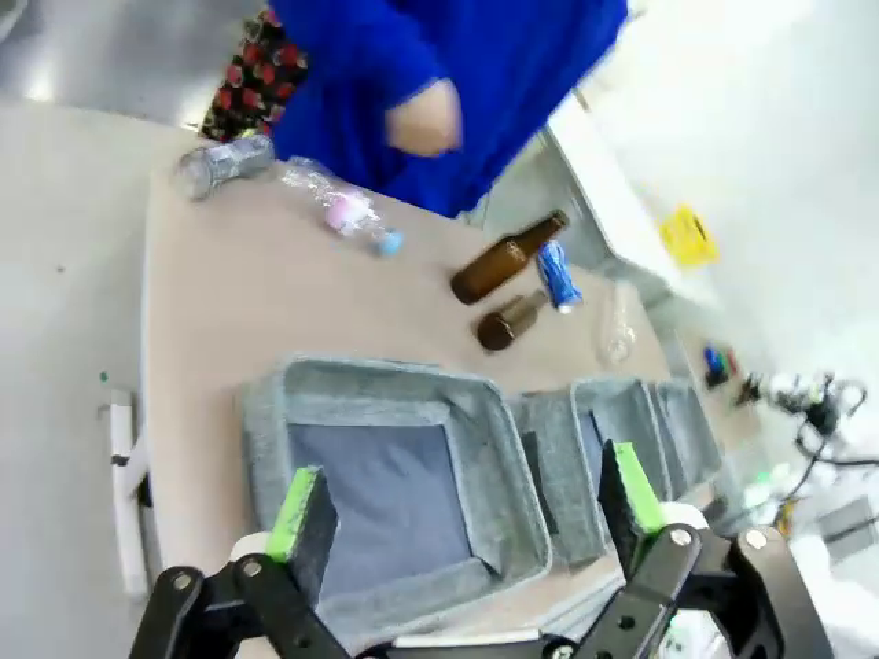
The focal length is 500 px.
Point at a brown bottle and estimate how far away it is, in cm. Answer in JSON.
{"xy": [504, 260], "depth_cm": 65.3}
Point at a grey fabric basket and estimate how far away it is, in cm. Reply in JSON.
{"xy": [416, 446], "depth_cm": 52.4}
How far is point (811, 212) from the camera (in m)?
2.45
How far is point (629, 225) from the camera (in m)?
1.59
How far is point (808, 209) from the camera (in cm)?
246.5
